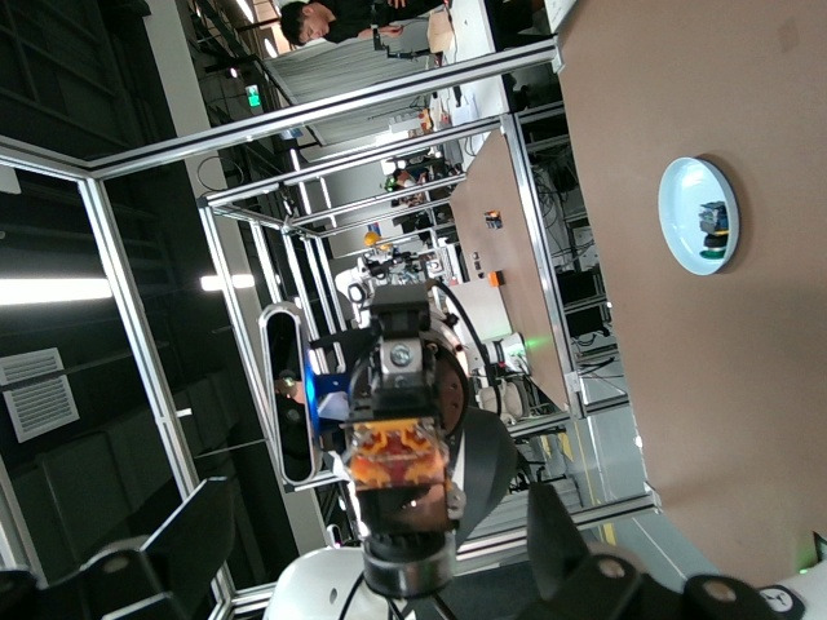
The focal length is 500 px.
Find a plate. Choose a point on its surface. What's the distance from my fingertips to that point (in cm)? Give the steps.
Where the fingertips would meet: at (383, 494), depth ~ 16.4 cm
Plate: at (693, 184), depth ~ 75.3 cm
Forward = object depth - fingertip depth = 75.3 - 16.4 = 58.9 cm
Right of the fingertips ~ 43.0 cm
Down from the fingertips ~ -25.4 cm
Total distance = sqrt(forward**2 + right**2 + down**2) = sqrt(58.9**2 + 43.0**2 + (-25.4)**2) = 77.2 cm
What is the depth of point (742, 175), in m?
0.663
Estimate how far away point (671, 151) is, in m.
0.814
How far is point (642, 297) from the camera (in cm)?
105.3
